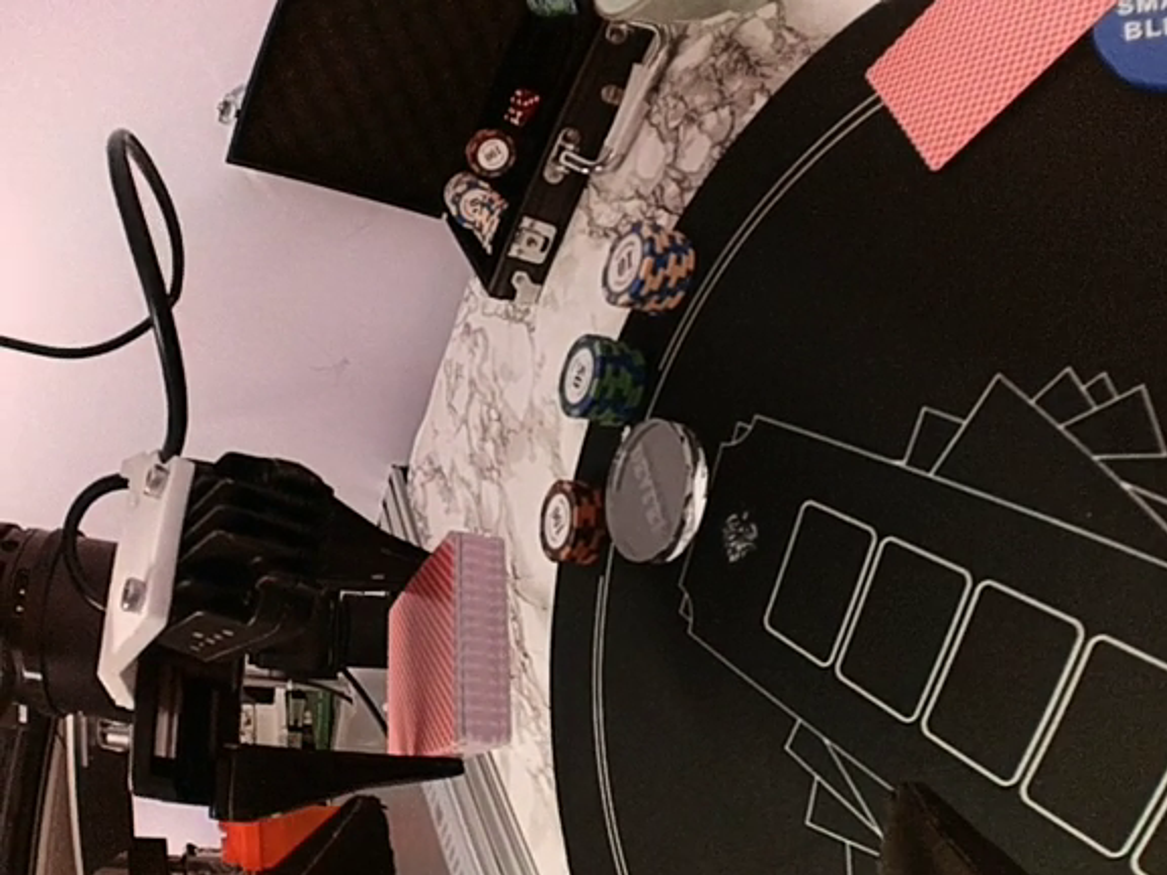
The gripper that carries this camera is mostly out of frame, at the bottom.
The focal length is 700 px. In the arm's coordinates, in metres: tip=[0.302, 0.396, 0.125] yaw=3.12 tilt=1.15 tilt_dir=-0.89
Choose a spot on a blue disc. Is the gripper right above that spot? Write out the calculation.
Blue disc: at (1163, 45)
Spot straight below the gripper: (996, 755)
Error right in the image ≈ 0.100 m
Error up in the image ≈ 0.165 m
Image right, in the arm's axes = (cos(yaw), sin(yaw)) = (cos(3.12), sin(3.12)) = (-1.000, 0.022)
Image up, in the arm's axes = (-sin(yaw), cos(yaw)) = (-0.022, -1.000)
Move = error right × image right + error up × image up = 0.100 × (-1.000, 0.022) + 0.165 × (-0.022, -1.000) = (-0.104, -0.163) m
Goal = tip + move = (0.302, 0.396) + (-0.104, -0.163) = (0.198, 0.233) m
Length of the move = √((-0.104)² + (-0.163)²) = 0.193 m
Lined up (within 0.02 m)? 0.193 ≥ 0.02, so no
